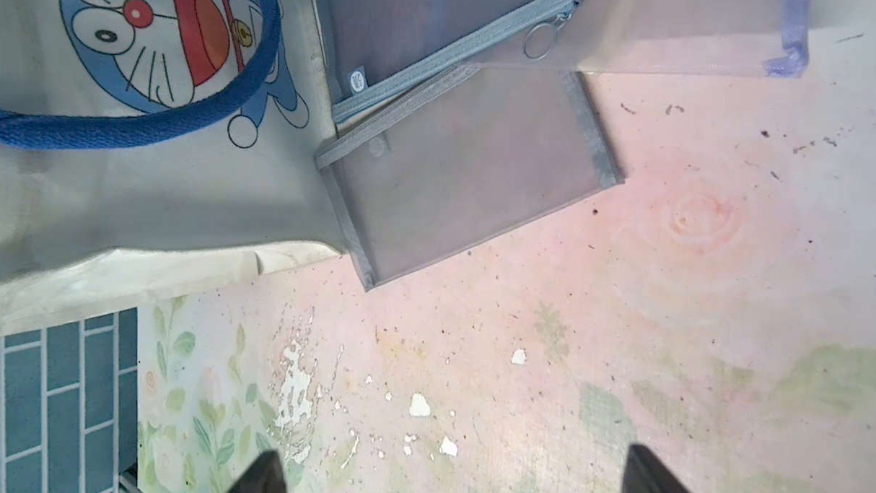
Prompt: Where does the canvas bag @ column 148, row 35 sit, left or right, with respect to the gripper?
Response: left

Prompt: How far is the canvas bag @ column 148, row 35 in front of your fingers, counting only the direction they point?
Response: 249 mm

